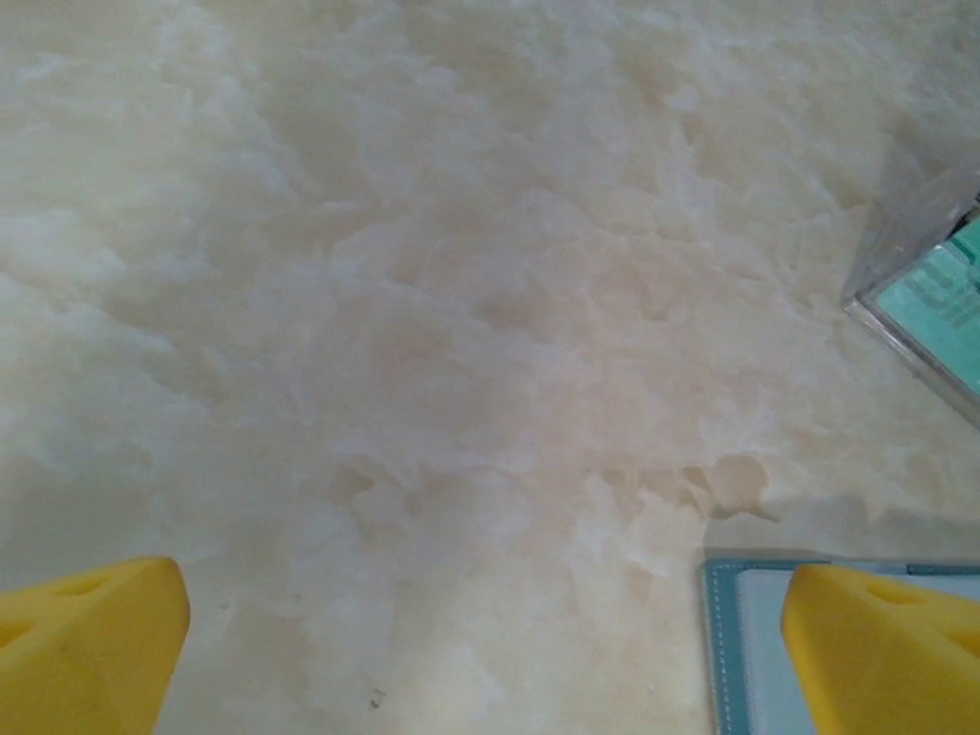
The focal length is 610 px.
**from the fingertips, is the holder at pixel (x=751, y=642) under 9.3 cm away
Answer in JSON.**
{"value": false}

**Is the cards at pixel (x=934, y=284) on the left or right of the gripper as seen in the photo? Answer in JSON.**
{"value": "right"}

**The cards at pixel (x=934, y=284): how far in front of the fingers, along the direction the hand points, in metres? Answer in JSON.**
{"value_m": 0.201}

